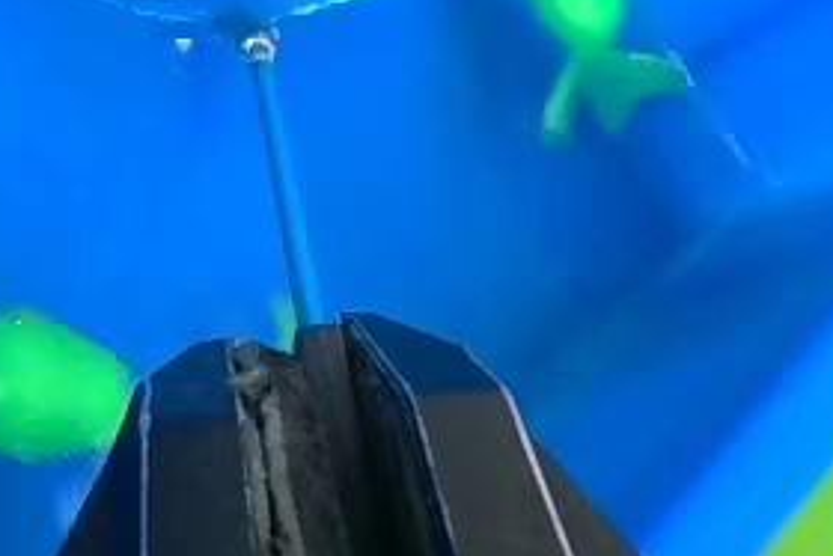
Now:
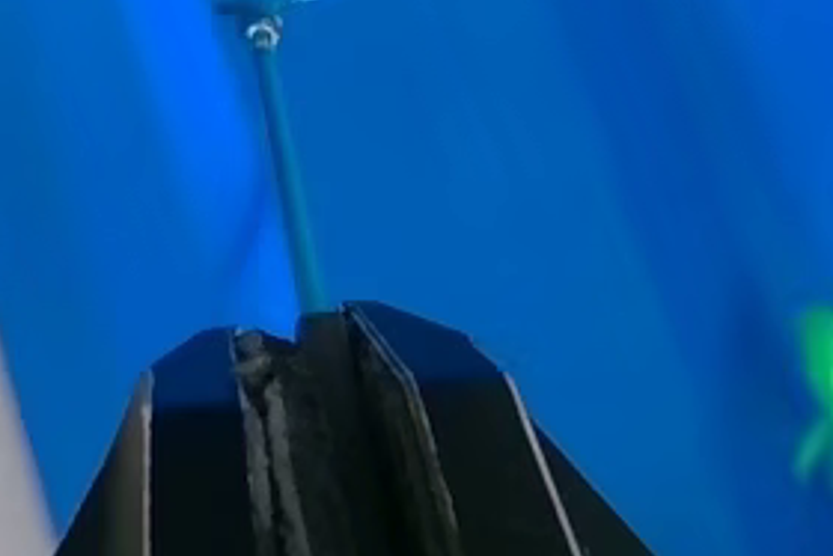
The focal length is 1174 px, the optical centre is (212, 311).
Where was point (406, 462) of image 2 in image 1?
on the gripper
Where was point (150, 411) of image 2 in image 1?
on the gripper
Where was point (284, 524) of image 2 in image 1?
on the gripper
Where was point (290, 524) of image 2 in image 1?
on the gripper
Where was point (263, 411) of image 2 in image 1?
on the gripper
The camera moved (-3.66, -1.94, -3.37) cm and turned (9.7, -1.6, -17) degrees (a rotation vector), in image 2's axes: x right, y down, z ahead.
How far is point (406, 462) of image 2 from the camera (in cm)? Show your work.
Match in image 1: it moves with the camera, so can't triangulate
Estimated depth: about 7.0 cm
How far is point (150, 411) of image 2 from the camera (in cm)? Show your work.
Match in image 1: it moves with the camera, so can't triangulate
Estimated depth: about 7.4 cm
